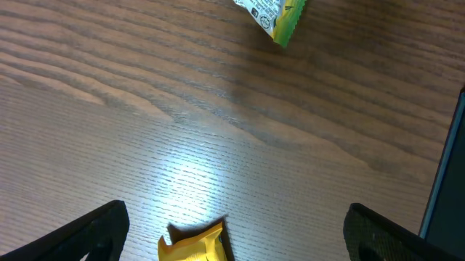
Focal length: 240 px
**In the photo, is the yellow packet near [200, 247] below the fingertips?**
yes

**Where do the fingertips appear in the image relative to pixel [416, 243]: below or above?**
above

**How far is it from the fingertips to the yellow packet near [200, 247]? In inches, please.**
4 inches

